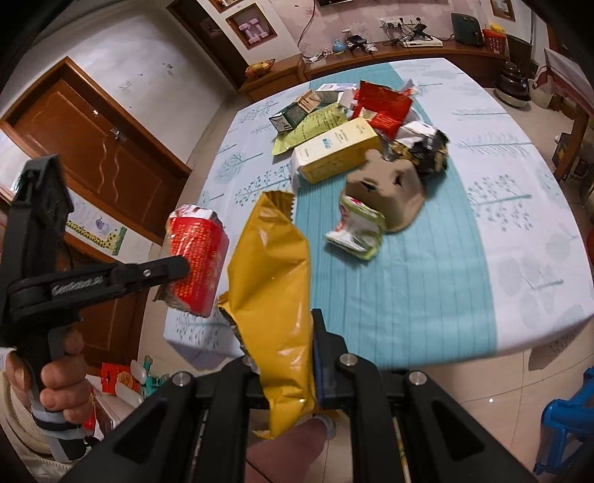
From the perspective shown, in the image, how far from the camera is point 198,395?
0.211 feet

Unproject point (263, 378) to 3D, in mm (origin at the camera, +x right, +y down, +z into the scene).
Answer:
(-12, 43, 71)

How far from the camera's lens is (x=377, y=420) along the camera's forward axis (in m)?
0.051

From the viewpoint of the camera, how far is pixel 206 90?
2292 millimetres

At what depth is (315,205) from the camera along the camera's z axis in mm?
299

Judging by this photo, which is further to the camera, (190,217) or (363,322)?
(363,322)

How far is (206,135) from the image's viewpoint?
231.2 cm

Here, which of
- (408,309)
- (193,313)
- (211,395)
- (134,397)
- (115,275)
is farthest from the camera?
(134,397)

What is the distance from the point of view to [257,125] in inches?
19.05

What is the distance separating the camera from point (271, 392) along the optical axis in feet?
0.232

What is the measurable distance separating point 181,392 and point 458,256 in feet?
0.815

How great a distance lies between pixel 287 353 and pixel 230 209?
13.42 inches

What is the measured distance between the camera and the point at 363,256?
0.234 metres

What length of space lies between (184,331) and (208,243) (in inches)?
7.96

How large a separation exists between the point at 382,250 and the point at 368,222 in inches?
1.33

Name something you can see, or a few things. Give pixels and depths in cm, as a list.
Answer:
- yellow bag (274,297): 8.1 cm
- red foil wrapper (196,256): 18.0 cm

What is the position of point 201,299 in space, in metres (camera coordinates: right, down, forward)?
(-0.082, 0.037, 0.178)

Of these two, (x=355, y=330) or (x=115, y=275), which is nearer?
(x=115, y=275)
